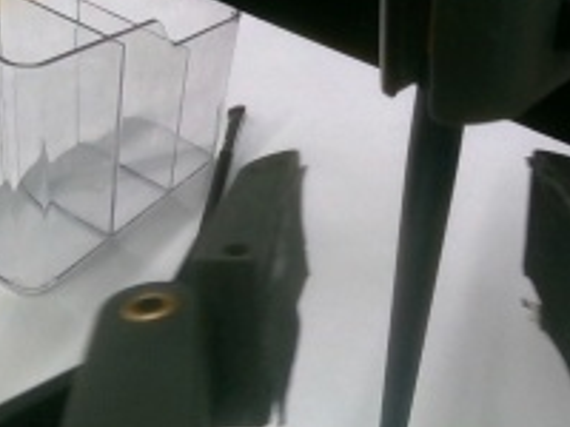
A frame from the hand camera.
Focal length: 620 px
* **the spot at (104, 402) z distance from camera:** 5.8 cm
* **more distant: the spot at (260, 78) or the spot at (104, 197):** the spot at (260, 78)
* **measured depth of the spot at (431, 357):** 26.5 cm
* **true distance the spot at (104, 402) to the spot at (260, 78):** 38.0 cm
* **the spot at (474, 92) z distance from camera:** 7.8 cm
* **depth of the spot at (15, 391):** 22.3 cm
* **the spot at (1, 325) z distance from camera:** 24.1 cm
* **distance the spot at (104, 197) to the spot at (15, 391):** 7.8 cm
